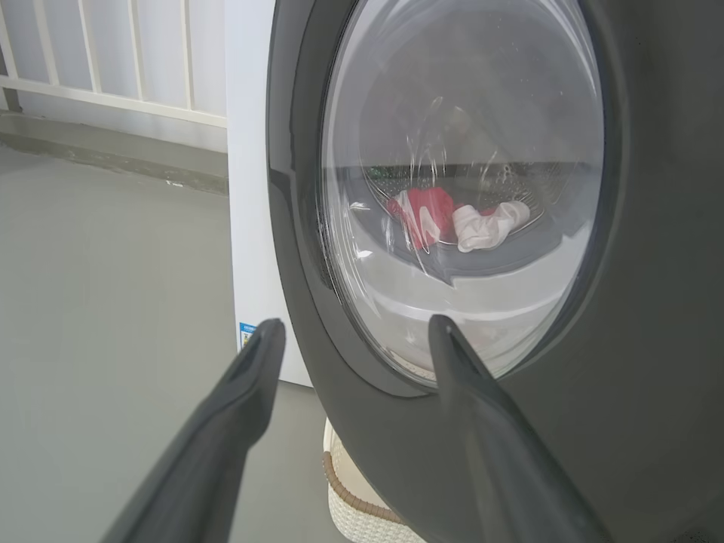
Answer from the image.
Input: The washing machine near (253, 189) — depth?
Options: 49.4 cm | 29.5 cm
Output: 49.4 cm
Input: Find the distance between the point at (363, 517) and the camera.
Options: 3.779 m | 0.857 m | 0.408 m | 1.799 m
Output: 0.408 m
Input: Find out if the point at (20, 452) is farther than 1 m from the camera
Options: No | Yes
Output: No
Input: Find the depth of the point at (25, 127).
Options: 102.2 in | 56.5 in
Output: 56.5 in
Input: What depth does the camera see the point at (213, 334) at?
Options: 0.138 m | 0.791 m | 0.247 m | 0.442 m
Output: 0.791 m
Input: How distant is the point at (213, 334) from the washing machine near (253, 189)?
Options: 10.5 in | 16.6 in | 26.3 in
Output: 16.6 in
